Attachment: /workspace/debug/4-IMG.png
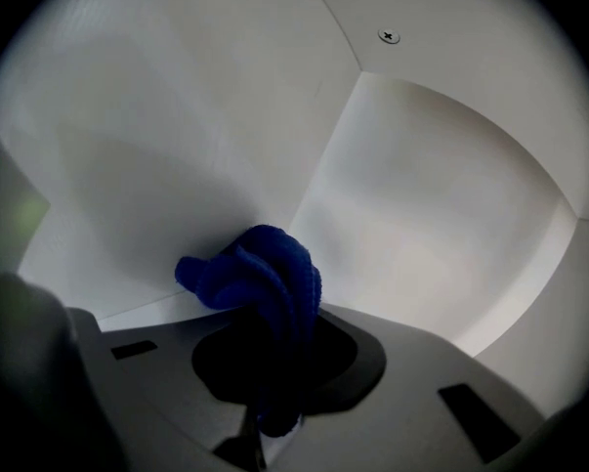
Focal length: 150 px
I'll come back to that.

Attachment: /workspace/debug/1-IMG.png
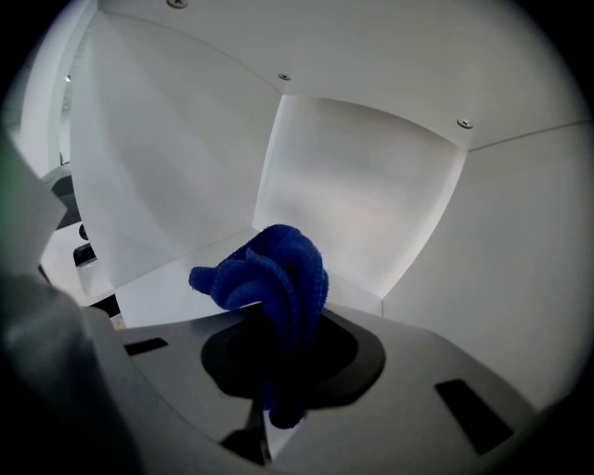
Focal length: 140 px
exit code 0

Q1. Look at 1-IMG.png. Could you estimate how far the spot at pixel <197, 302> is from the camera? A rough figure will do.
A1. ~11 cm

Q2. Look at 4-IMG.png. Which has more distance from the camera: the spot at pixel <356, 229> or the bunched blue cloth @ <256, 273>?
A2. the spot at pixel <356, 229>

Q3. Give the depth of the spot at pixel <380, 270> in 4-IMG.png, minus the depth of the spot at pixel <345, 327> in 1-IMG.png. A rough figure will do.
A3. 7 cm

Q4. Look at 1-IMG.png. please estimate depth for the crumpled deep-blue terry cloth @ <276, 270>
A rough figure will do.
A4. ~8 cm

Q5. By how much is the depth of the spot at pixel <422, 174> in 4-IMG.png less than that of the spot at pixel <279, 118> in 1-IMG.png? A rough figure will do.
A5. 7 cm

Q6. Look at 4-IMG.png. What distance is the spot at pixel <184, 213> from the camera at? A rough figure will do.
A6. ~8 cm

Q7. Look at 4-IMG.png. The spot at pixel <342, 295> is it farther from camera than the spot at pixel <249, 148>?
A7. yes

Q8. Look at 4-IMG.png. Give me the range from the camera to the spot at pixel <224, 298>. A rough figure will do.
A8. ~9 cm

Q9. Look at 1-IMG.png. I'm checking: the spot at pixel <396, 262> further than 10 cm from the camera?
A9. yes

